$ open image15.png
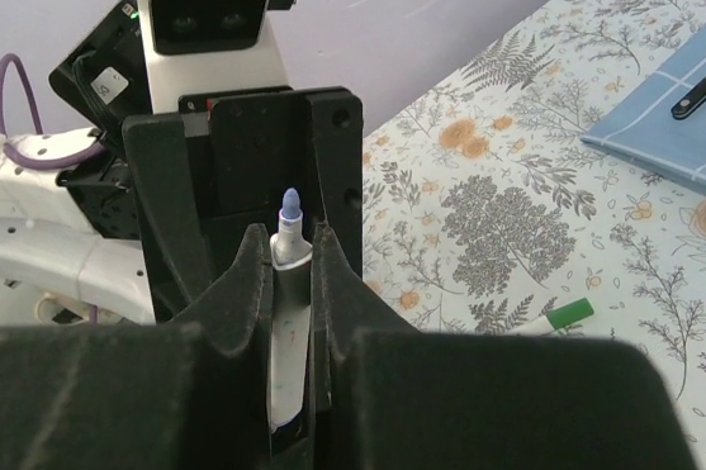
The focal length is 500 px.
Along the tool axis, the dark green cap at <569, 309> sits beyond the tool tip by 3 in.
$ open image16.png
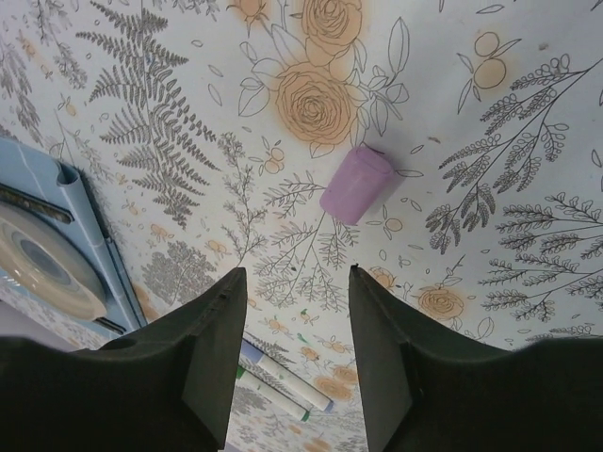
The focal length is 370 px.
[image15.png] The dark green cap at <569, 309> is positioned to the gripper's right.
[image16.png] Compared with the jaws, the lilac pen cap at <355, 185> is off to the right.
